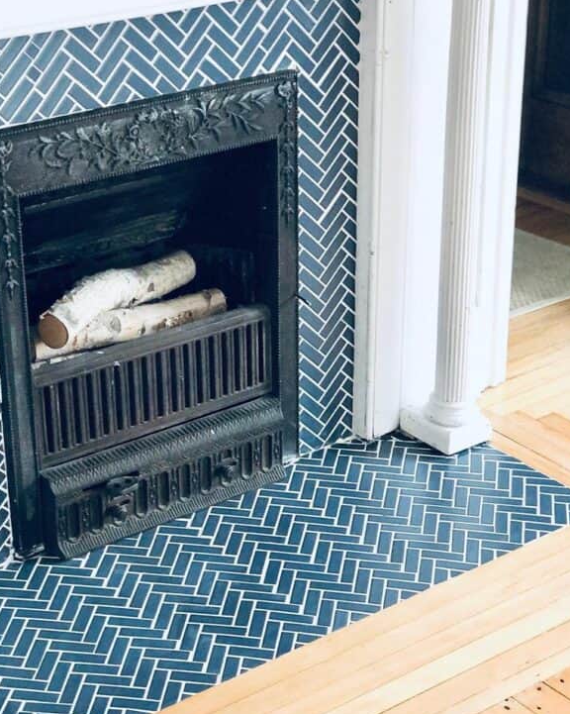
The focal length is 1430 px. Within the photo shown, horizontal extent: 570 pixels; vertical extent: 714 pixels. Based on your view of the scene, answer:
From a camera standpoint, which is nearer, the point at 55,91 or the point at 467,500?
the point at 55,91

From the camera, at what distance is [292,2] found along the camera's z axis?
11.9 feet

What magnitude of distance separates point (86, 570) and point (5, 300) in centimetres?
72

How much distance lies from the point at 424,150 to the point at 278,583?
1268 millimetres

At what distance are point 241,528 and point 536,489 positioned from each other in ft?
2.72

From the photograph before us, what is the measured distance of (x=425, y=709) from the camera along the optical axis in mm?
3102

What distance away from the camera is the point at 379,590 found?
3.51 meters

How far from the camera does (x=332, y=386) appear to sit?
4.11 meters

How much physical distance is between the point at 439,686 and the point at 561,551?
25.6 inches

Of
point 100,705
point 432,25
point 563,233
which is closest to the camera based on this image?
point 100,705

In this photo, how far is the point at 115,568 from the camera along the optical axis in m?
3.58

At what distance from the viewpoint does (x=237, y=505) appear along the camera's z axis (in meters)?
3.84

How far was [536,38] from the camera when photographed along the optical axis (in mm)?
5820

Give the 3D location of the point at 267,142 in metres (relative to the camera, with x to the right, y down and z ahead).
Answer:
(-0.04, -0.56, 3.71)

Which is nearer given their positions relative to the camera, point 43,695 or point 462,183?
point 43,695

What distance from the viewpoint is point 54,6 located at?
317cm

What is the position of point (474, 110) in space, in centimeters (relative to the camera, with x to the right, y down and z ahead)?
(50, -65, 378)

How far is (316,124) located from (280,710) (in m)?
1.55

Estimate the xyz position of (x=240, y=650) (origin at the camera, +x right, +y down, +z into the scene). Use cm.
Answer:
(-10, 67, 329)

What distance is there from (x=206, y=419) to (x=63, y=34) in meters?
1.11

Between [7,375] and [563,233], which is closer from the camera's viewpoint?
[7,375]

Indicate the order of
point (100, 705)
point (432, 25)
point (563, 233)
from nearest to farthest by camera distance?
point (100, 705) → point (432, 25) → point (563, 233)

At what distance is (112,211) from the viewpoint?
3667 millimetres
